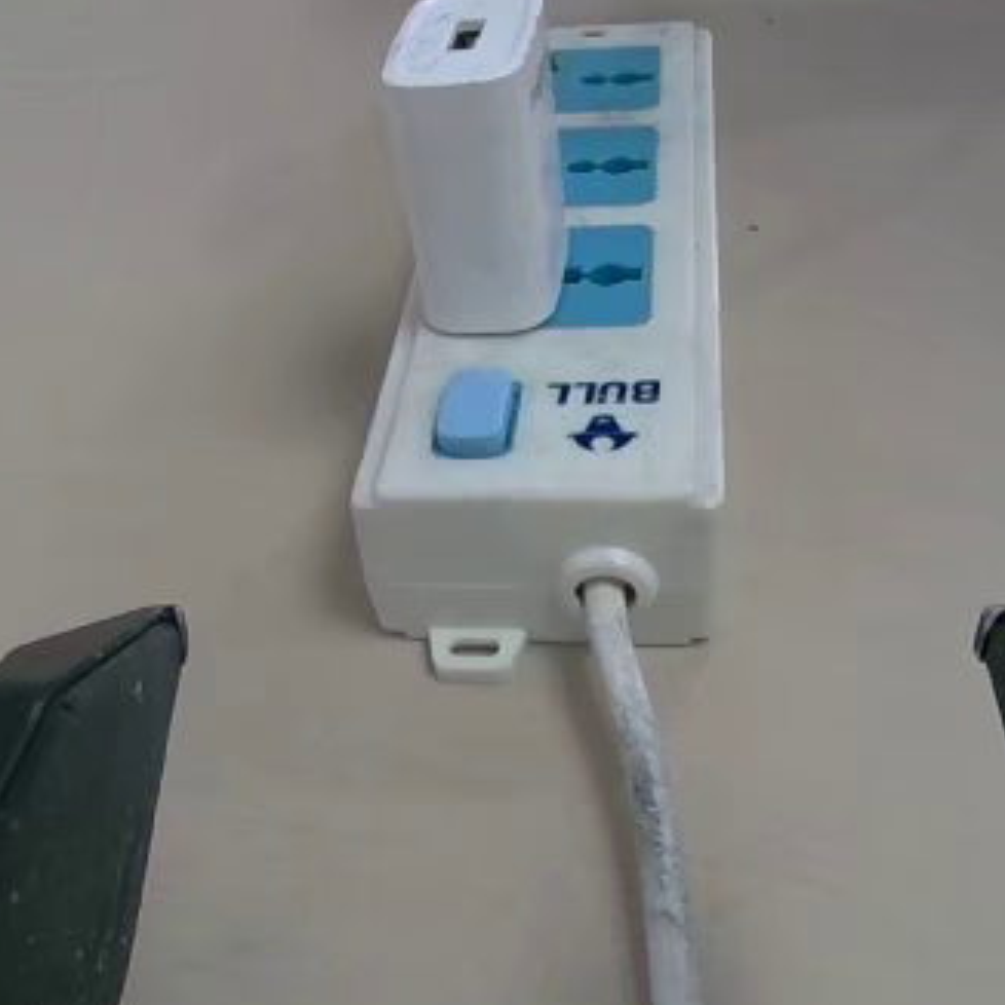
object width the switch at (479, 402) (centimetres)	1.2
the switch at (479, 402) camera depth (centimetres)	18.5
